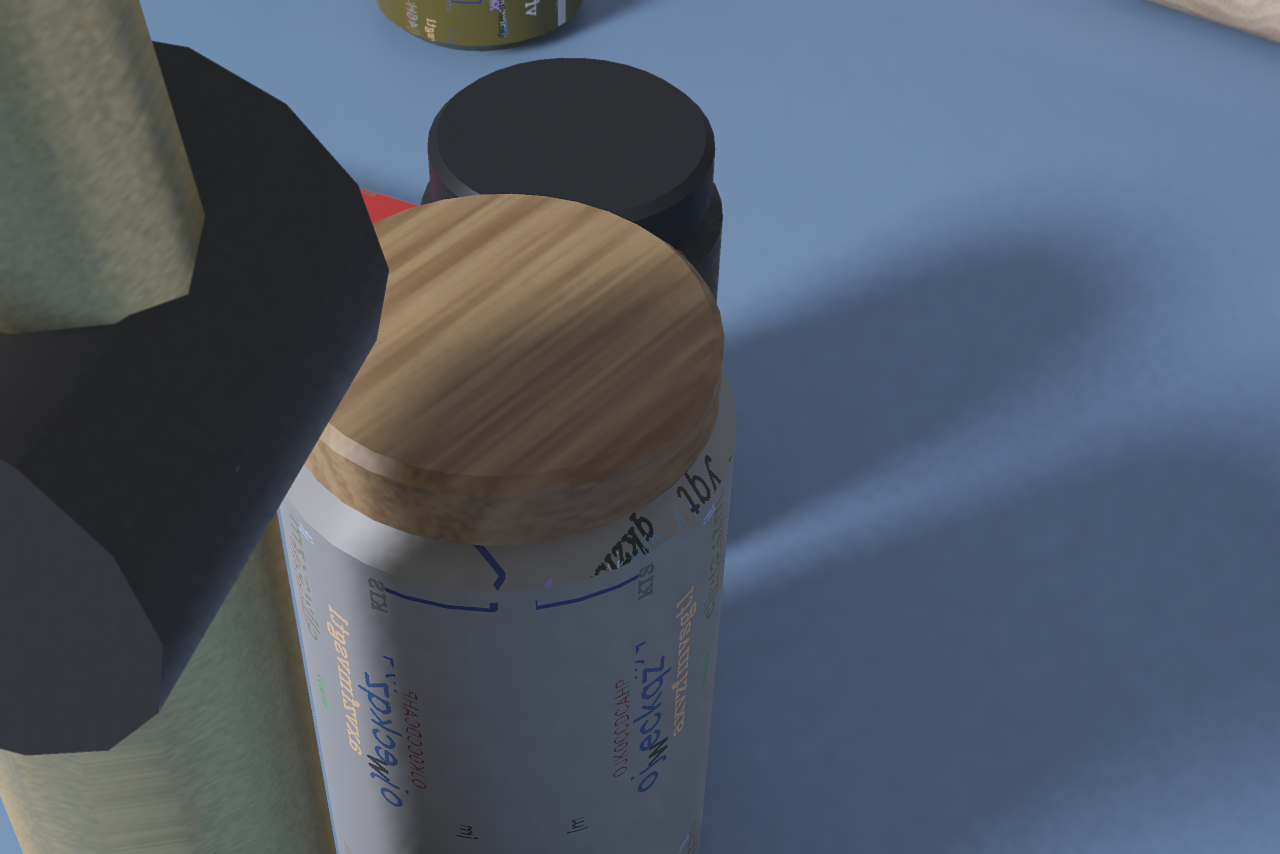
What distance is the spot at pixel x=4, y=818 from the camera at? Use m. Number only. 0.389
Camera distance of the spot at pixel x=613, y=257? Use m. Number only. 0.297
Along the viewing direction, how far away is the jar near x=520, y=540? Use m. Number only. 0.268
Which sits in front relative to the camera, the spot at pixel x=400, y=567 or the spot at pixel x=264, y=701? spot at pixel x=264, y=701
